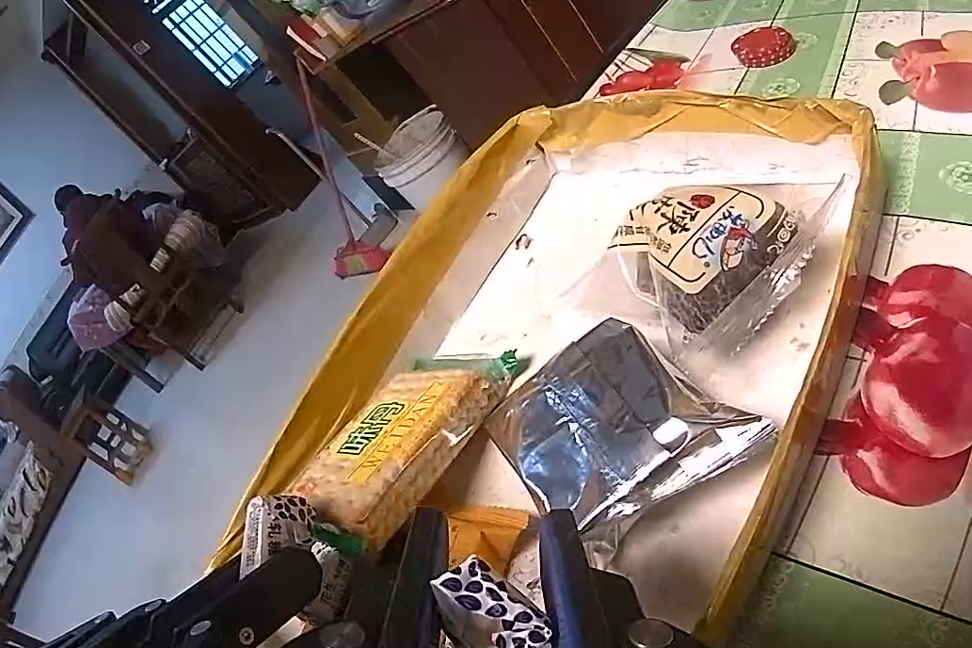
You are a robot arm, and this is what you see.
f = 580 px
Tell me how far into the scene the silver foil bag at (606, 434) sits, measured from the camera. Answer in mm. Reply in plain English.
The camera is separated from the silver foil bag at (606, 434) by 170 mm.
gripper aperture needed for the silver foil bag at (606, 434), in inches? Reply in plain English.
The real-world width of the silver foil bag at (606, 434) is close to 2.4 in.
